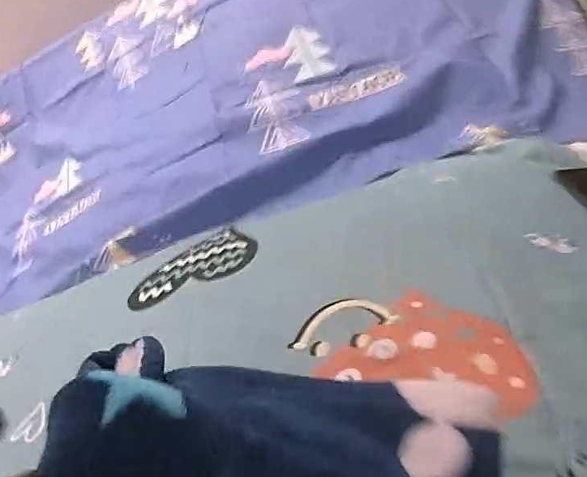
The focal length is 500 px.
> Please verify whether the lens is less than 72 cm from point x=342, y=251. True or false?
True.
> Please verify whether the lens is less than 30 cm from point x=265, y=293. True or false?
False.
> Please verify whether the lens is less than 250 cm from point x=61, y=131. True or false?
True.
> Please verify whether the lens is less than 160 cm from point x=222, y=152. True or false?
True.
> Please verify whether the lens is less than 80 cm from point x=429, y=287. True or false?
True.
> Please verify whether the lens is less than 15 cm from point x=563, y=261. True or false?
False.
